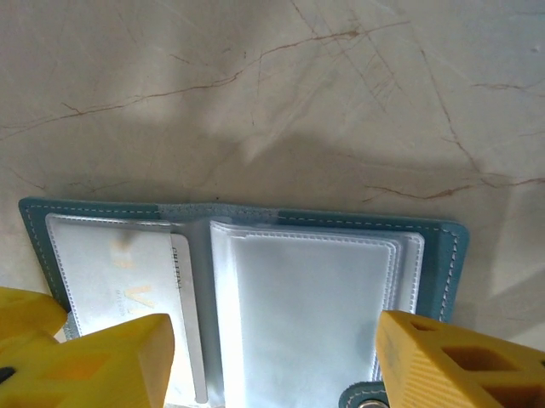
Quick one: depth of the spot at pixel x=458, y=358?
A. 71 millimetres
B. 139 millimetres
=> A.
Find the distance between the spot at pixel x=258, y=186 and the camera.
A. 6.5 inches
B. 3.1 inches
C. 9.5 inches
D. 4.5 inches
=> D.
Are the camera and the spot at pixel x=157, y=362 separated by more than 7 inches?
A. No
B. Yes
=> A.
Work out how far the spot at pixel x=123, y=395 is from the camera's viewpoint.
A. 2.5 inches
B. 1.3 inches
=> A.
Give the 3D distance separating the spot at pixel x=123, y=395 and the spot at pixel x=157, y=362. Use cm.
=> 1.8 centimetres
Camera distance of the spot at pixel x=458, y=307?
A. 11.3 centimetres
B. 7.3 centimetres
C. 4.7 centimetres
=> A.
